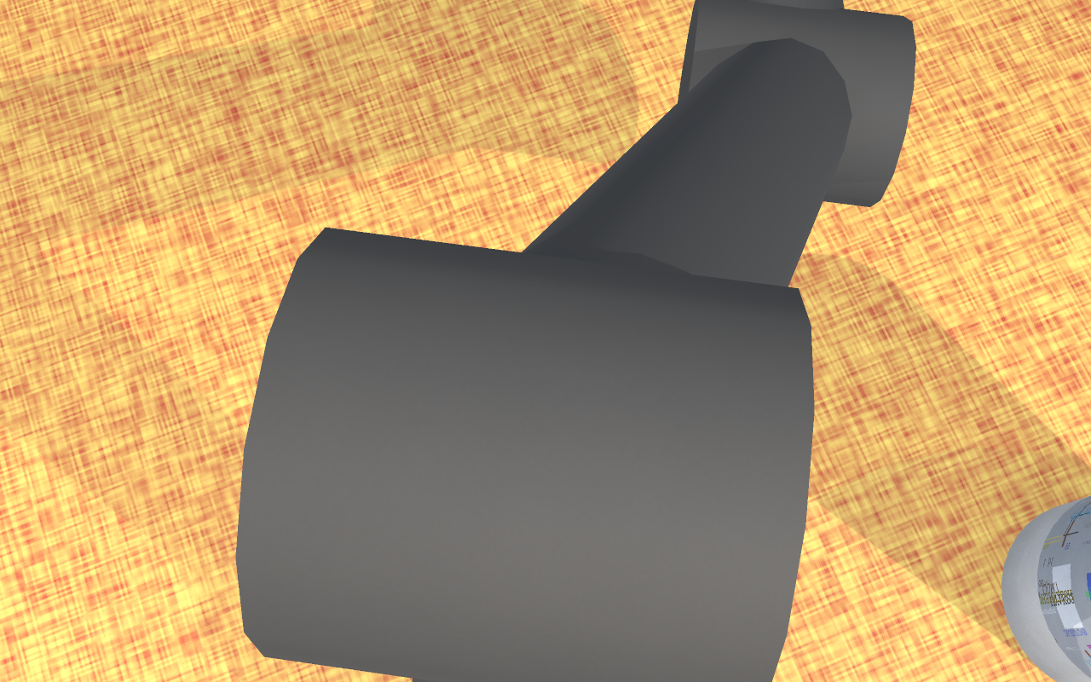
Which is closest to the camera between the surface at (812, 559) and the surface at (859, 5)?
Answer: The surface at (812, 559)
what depth is the surface at (236, 469) at
Answer: Roughly 542 millimeters
Work out whether the surface at (719, 320) or the surface at (807, 36) is the more distant one.
Answer: The surface at (807, 36)
Camera distance of the surface at (618, 101)?
Answer: Roughly 595 millimeters
